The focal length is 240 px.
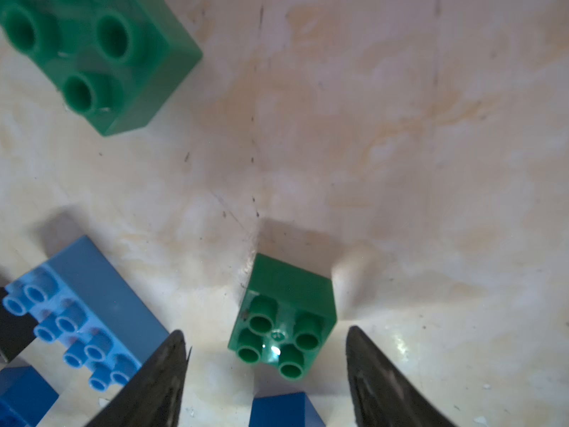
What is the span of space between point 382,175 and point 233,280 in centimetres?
7.1

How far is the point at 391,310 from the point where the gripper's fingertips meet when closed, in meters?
0.053

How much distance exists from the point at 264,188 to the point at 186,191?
0.100ft

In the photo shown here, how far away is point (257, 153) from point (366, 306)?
2.90 inches

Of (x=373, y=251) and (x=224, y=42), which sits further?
(x=373, y=251)

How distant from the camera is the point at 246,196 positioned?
0.087m

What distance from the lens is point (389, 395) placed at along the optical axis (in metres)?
0.069

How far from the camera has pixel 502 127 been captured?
72 mm

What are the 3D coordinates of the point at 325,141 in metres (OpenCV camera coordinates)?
(0.013, -0.022, 0.077)

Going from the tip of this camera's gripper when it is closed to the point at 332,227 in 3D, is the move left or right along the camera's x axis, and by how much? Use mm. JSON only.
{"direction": "right", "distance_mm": 25}

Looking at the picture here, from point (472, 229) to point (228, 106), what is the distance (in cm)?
8.9

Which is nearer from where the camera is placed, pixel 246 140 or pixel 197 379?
pixel 246 140

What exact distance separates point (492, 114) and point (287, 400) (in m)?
0.146

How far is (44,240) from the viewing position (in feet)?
0.345

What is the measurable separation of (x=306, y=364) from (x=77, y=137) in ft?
0.382

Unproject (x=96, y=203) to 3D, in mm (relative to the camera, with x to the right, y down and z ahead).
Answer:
(-79, -4, 94)

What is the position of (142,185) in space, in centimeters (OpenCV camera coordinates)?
(-5.6, -1.0, 8.9)

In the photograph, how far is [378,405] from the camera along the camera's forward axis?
7.8cm

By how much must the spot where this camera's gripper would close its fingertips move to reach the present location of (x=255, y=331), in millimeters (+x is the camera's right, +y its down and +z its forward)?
(-3, -10, -13)

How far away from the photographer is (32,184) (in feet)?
0.305

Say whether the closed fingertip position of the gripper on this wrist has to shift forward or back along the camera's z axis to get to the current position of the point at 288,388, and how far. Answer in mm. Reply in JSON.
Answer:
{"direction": "forward", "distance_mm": 36}

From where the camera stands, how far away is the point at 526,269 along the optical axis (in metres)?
0.090

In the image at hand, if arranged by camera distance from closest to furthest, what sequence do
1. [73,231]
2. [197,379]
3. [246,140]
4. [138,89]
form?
[138,89] → [246,140] → [73,231] → [197,379]

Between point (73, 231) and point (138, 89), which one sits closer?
point (138, 89)

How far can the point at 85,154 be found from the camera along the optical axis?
3.36 inches

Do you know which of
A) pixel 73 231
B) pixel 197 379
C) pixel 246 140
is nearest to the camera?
pixel 246 140

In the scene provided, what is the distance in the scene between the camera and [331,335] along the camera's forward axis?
11.3cm
